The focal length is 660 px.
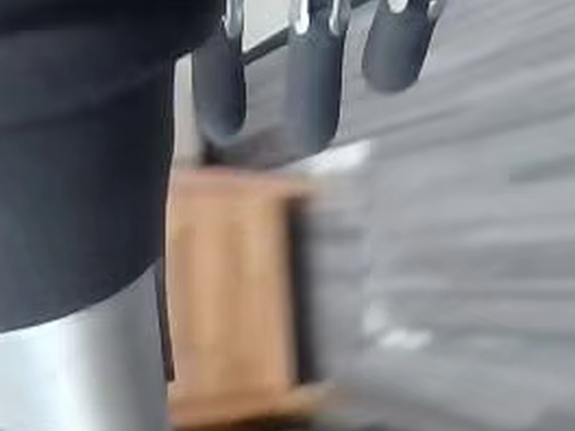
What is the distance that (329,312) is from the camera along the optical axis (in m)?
1.107

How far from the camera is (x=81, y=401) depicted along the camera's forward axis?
80mm

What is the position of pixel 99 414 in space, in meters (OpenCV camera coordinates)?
(-0.023, 0.025, 0.082)

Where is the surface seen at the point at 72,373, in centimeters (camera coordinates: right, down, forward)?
(-2.5, 1.9, 7.7)

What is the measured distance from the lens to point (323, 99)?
190 mm

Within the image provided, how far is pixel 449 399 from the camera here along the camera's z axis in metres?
0.941

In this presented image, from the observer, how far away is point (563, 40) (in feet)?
2.545

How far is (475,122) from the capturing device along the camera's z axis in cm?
87.3

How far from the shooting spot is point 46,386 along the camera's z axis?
77 millimetres

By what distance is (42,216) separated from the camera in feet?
0.206

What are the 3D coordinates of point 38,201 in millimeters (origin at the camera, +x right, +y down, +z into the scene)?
(-24, -1, 61)

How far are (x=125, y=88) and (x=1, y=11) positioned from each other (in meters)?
0.013

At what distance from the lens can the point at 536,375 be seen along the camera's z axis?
839 millimetres
